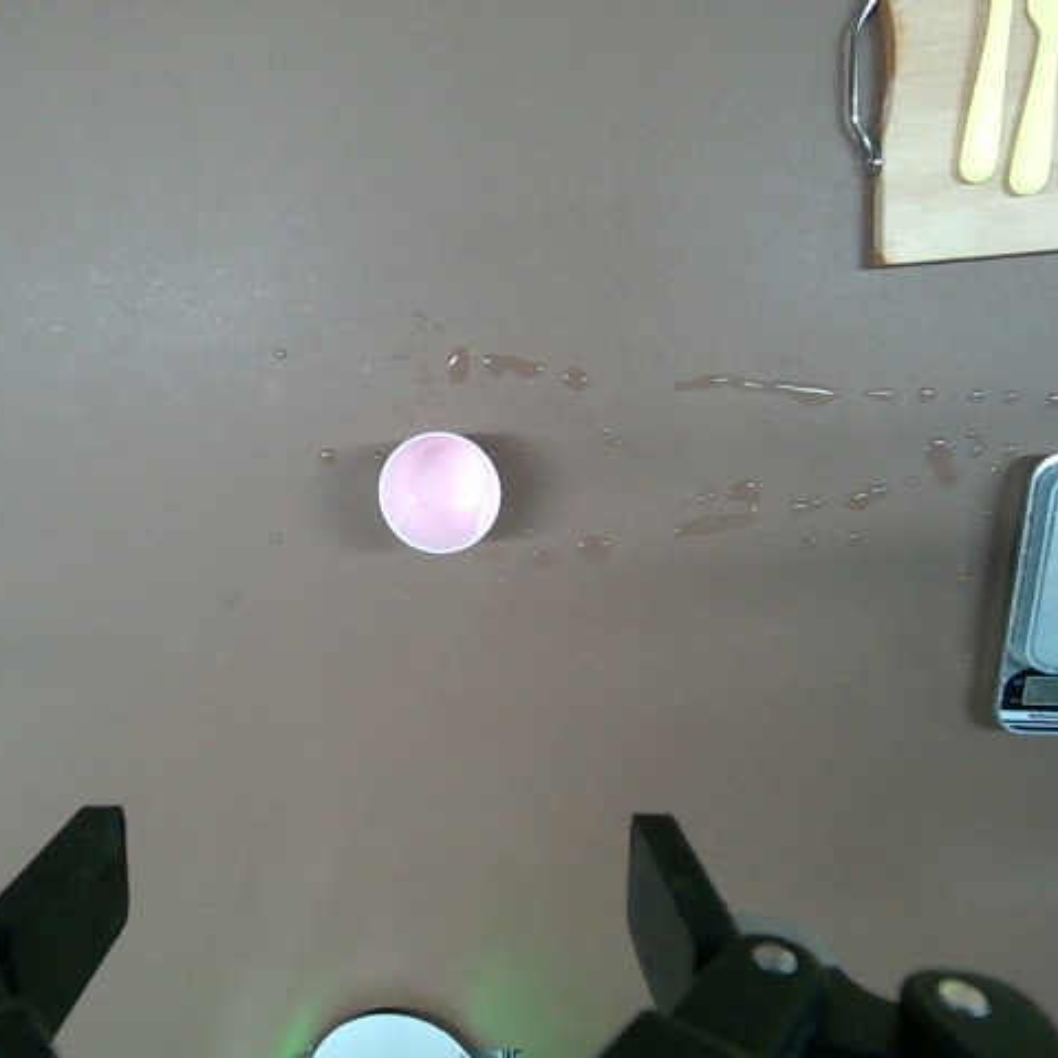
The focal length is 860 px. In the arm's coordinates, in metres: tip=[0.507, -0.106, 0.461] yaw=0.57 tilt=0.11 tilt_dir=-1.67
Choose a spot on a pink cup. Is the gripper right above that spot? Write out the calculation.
Pink cup: at (439, 492)
Going straight down, the gripper lands at: (459, 529)
Gap right in the image ≈ -0.013 m
Gap up in the image ≈ 0.023 m
Image right, in the arm's axes = (cos(yaw), sin(yaw)) = (cos(0.57), sin(0.57)) = (0.842, 0.540)
Image up, in the arm's axes = (-sin(yaw), cos(yaw)) = (-0.540, 0.842)
Move = gap right × image right + gap up × image up = -0.013 × (0.842, 0.540) + 0.023 × (-0.540, 0.842) = (-0.023, 0.012) m
Target = tip + move = (0.507, -0.106) + (-0.023, 0.012) = (0.484, -0.094) m
Distance to move = √((-0.023)² + 0.012²) = 0.026 m
Lined up (within 0.02 m)? 0.026 ≥ 0.02, so no
